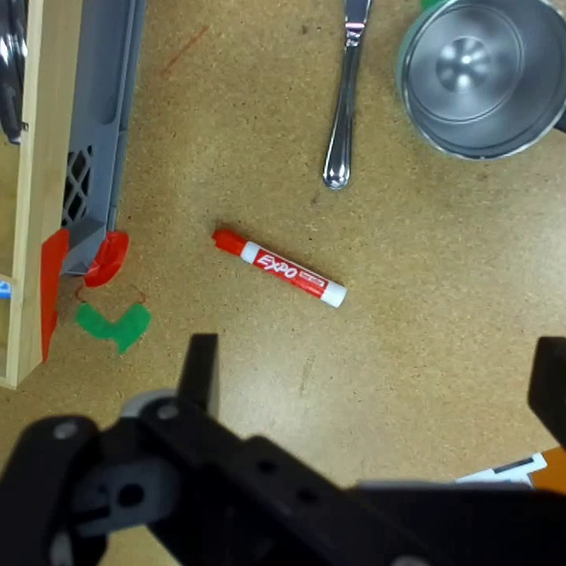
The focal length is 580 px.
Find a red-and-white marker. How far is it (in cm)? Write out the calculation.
Pixel: (282, 267)
Edge pixels: (212, 234), (344, 299)
Span in pixels = sqrt((344 - 212)**2 + (299 - 234)**2) = 147 px
Physical span ~ 12.6 cm
Distance = focal length * physical span / span in pixels = 580 * 12.6 / 147 = 49.7 cm
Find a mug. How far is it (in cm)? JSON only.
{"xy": [542, 91], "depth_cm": 33.9}
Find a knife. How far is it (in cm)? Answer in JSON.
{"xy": [347, 107], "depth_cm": 43.2}
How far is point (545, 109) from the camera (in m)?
0.324
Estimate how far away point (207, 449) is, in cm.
9.9
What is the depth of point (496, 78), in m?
0.396
